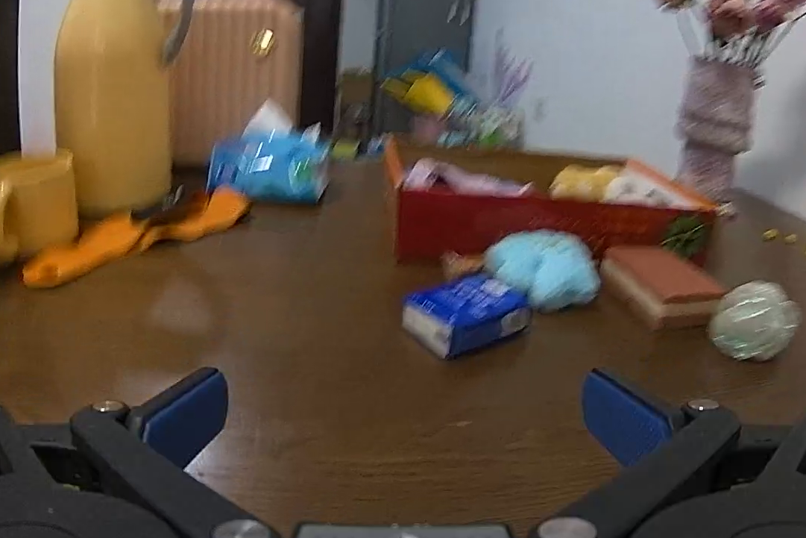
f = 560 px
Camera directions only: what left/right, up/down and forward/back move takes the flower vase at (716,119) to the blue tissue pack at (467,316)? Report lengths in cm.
45.8 cm left, 23.9 cm down, 43.2 cm back
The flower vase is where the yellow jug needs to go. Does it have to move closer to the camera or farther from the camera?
farther
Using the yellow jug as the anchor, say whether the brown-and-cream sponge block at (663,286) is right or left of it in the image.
right
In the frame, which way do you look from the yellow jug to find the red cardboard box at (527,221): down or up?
down
